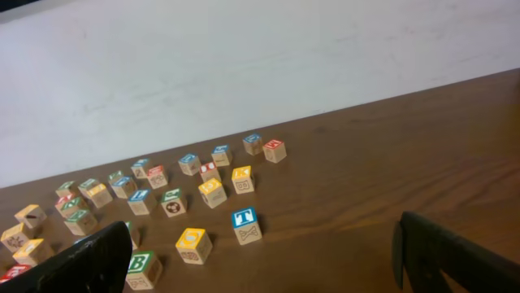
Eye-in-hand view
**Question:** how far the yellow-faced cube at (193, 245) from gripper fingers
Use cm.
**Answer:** 24.4

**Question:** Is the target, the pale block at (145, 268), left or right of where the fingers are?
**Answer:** left

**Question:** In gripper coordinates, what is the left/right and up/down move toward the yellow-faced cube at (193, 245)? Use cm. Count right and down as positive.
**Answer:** -7.6, 16.6

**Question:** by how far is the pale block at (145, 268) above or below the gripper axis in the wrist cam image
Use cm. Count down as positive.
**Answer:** 18.1

